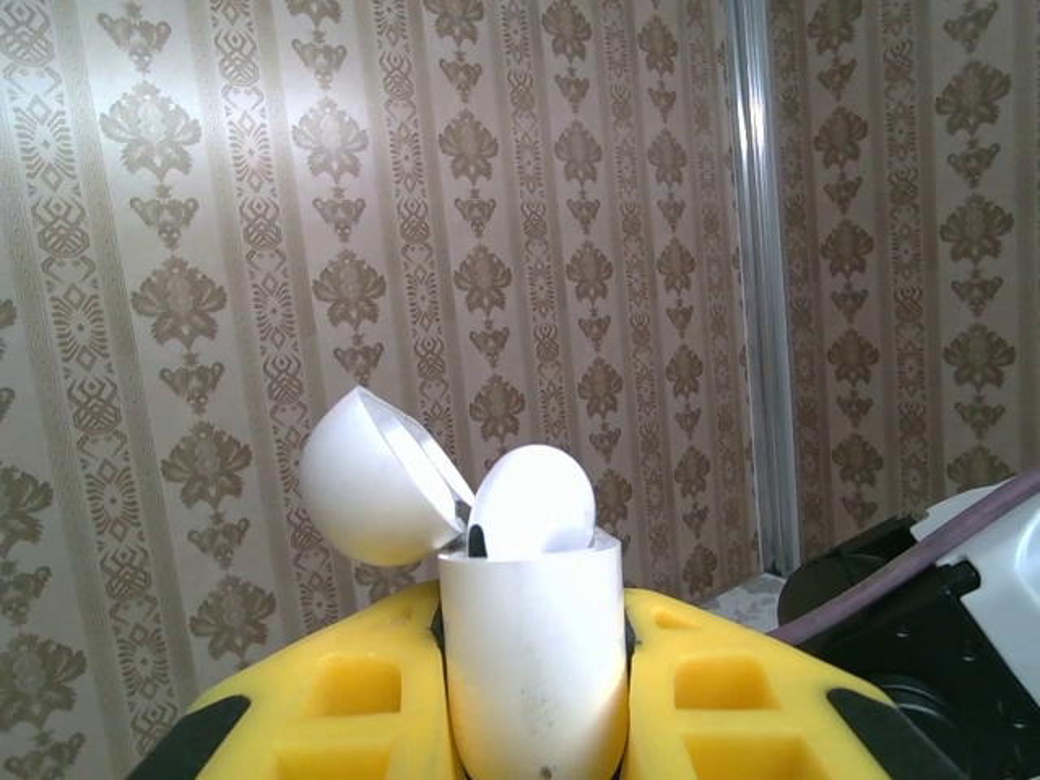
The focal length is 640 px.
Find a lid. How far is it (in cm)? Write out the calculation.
Location: (381, 488)
Edge pixels: (323, 417), (430, 552)
Size in pixels = √((430 - 323)² + (552 - 417)²) = 172 px
Physical size ≈ 2.0 cm
Depth = focal length × physical size / size in pixels = 640 × 2.0 / 172 = 7.4 cm
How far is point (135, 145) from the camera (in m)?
0.49
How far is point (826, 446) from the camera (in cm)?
84.6
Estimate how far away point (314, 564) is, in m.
0.58
